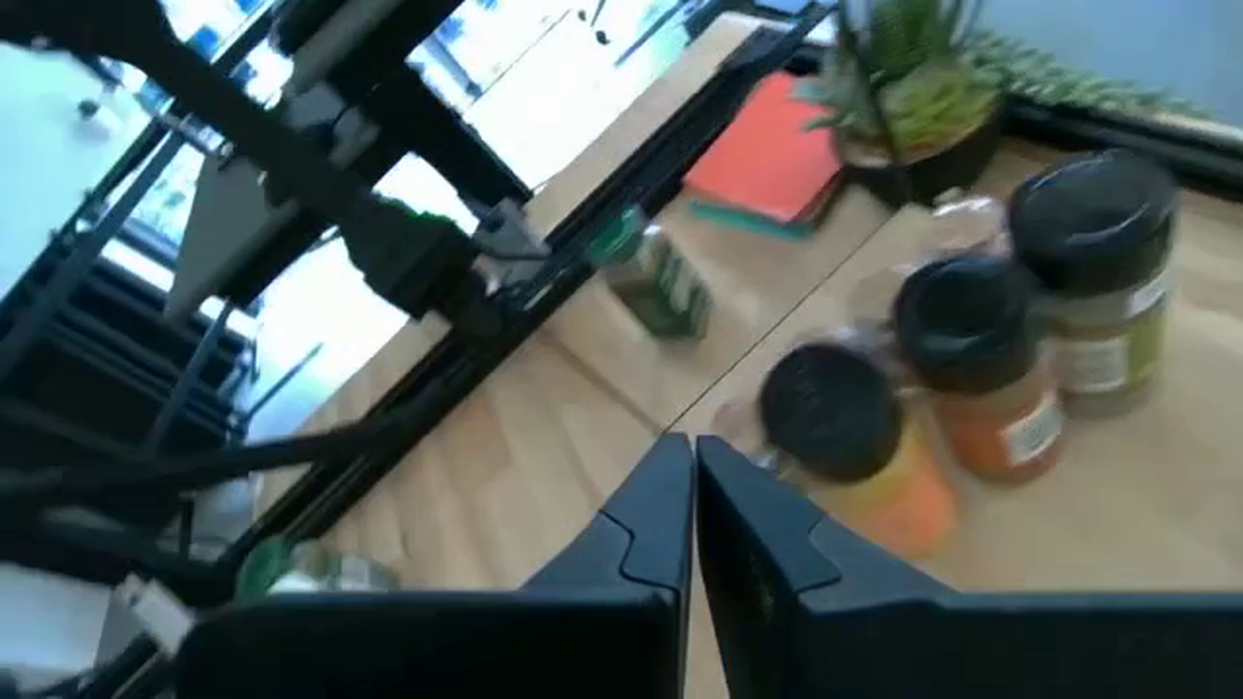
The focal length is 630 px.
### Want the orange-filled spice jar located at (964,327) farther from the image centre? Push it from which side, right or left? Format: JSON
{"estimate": "left"}

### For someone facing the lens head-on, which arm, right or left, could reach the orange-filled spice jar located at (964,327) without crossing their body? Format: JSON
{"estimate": "left"}

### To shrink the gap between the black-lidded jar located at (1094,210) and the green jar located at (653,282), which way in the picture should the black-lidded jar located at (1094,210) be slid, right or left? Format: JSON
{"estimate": "left"}

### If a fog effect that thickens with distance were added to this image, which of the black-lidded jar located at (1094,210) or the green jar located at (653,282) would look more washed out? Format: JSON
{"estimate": "the green jar"}

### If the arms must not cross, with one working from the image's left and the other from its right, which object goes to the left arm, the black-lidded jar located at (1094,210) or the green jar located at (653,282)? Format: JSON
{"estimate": "the green jar"}

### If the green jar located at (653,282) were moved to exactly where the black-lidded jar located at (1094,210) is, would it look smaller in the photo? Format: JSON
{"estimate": "no"}

